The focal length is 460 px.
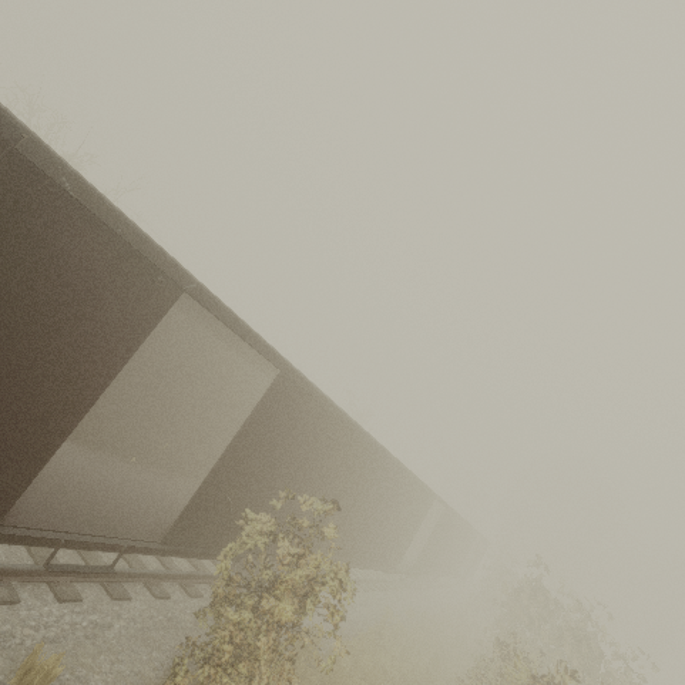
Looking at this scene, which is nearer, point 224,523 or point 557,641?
point 224,523

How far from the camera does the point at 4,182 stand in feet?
13.2

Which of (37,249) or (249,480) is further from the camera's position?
(249,480)

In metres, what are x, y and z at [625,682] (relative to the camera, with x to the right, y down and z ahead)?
(9.93, 11.88, 16.46)

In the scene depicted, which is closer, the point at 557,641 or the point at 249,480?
the point at 249,480

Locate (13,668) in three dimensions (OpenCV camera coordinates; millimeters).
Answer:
(-3920, 3874, 5678)

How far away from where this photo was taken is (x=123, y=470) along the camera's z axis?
31.9ft

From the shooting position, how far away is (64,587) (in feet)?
23.8

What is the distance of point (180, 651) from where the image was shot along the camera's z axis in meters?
8.02

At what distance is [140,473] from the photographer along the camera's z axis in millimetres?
10253

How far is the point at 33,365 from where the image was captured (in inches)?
191

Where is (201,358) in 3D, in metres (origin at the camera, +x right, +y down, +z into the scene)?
(-3.43, 0.36, 11.16)

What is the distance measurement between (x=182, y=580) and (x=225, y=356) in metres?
5.01

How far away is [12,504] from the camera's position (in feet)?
17.5

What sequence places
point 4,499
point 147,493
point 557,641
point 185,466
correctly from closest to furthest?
point 4,499 < point 147,493 < point 185,466 < point 557,641

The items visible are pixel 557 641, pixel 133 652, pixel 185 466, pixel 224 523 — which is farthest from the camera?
pixel 557 641

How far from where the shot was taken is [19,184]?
13.4 feet

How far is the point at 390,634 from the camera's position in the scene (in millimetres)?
15827
